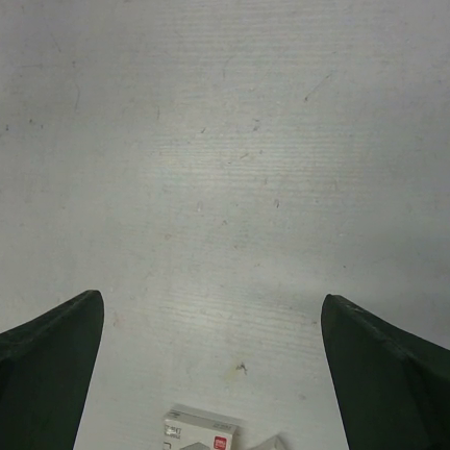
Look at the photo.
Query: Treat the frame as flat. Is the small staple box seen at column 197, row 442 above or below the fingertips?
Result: Below
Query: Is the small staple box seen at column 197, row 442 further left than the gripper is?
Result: Yes
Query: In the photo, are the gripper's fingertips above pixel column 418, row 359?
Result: Yes
